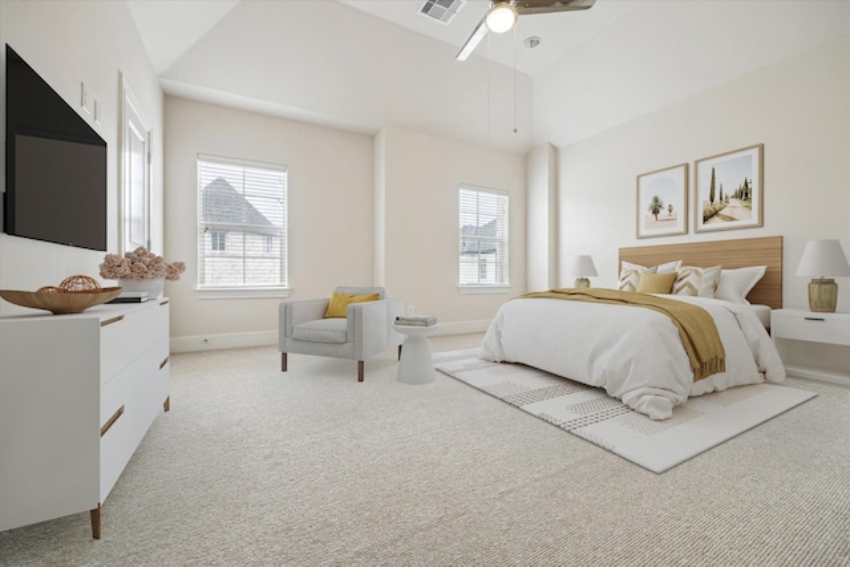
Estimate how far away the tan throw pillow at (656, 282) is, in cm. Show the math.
Endpoints: (638, 283), (674, 283)
Real size ~ 36.8 cm
Size in pixels = 674 - 638 = 36 px
Focal length ~ 380 px
Depth = focal length * real size / size in pixels = 380 * 36.8 / 36 = 388.4 cm
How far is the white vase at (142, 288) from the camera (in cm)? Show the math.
Endpoints: (118, 285), (164, 284)
Real size ~ 25.5 cm
Size in pixels = sqrt((164 - 118)**2 + (285 - 284)**2) = 46 px
Depth = focal length * real size / size in pixels = 380 * 25.5 / 46 = 210.7 cm
